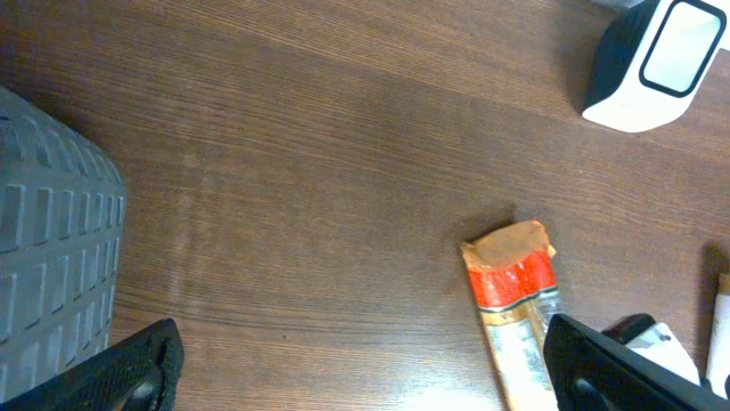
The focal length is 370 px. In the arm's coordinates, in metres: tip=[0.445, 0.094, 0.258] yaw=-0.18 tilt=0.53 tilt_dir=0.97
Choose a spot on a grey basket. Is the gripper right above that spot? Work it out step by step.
Grey basket: pixel (62, 186)
Where the gripper would land: (300, 246)
Gap right in the image ≈ -0.130 m
Gap up in the image ≈ 0.044 m
Image right, in the arm's axes = (cos(yaw), sin(yaw)) = (cos(-0.18), sin(-0.18)) = (0.984, -0.179)
Image up, in the arm's axes = (-sin(yaw), cos(yaw)) = (0.179, 0.984)
Move = gap right * image right + gap up * image up = -0.130 * (0.984, -0.179) + 0.044 * (0.179, 0.984) = (-0.120, 0.067) m
Goal = tip + move = (0.445, 0.094) + (-0.120, 0.067) = (0.325, 0.161) m
Length of the move = sqrt((-0.120)^2 + 0.067^2) = 0.137 m
Lined up (within 0.02 m)? 0.137 >= 0.02, so no
